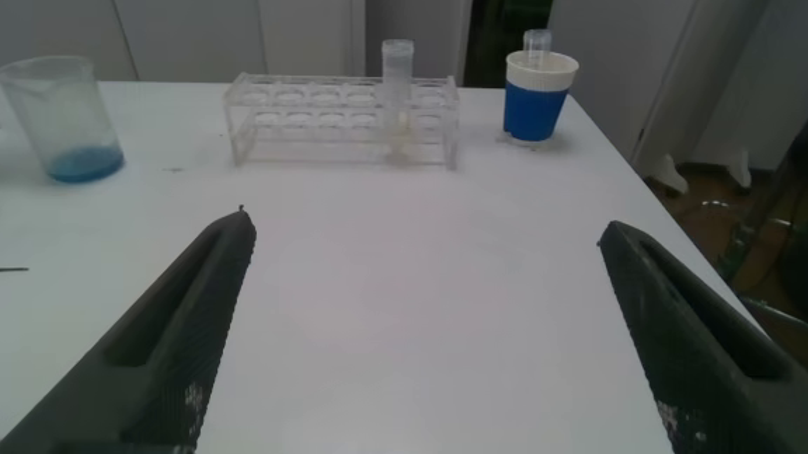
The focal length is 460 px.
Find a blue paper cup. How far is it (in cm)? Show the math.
Location: (537, 87)
Opposite edges: (539, 141), (542, 61)
Span in pixels = sqrt((542 - 539)**2 + (141 - 61)**2) = 80 px
Real span ~ 8.9 cm
Distance = focal length * real span / span in pixels = 460 * 8.9 / 80 = 51.2 cm
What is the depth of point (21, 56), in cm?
127.8
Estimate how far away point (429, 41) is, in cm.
120.4
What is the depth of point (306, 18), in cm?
114.5
